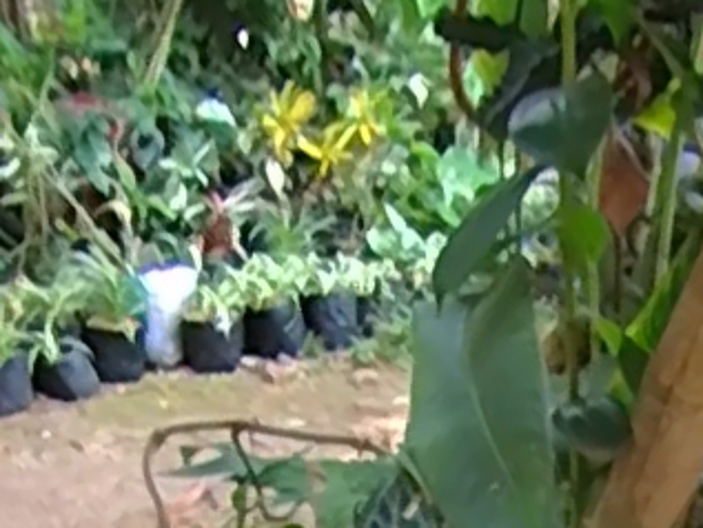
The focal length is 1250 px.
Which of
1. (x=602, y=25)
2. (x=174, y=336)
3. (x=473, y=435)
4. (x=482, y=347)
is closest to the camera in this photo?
(x=473, y=435)

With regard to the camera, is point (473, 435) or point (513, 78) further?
point (513, 78)

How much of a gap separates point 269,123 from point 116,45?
1.287ft

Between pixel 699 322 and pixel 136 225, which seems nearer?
pixel 699 322

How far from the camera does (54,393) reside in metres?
2.41

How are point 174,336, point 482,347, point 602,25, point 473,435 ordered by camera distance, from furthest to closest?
point 174,336 > point 602,25 > point 482,347 > point 473,435

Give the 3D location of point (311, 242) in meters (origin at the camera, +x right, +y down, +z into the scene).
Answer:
(-0.090, -0.048, 2.872)

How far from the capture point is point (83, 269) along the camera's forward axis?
101.16 inches

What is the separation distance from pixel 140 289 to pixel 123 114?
1.812 feet

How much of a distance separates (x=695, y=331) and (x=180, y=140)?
2.31 metres

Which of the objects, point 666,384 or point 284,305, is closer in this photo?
point 666,384

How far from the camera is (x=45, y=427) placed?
236.4cm

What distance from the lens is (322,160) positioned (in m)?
2.98

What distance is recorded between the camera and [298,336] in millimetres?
2688

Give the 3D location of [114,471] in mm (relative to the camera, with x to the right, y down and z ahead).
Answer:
(-384, 337, 2063)

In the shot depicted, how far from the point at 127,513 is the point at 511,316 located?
57.31 inches

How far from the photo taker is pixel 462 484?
23.28 inches

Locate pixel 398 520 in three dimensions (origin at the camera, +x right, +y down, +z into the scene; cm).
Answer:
(3.2, 17.7, 86.5)

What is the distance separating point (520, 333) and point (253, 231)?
87.18 inches

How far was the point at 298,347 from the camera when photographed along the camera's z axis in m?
2.70

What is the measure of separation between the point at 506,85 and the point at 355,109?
2203mm

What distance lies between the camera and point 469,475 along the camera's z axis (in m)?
0.59

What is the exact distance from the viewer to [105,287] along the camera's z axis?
2.39 m
